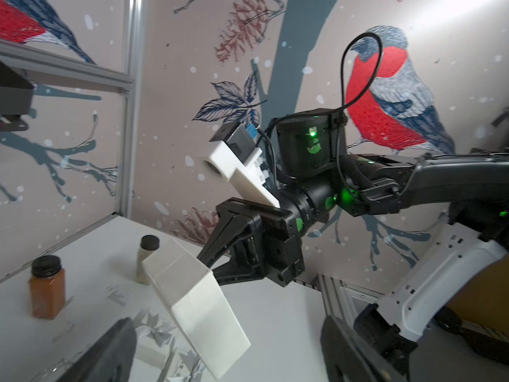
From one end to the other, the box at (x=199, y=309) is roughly 97 mm.
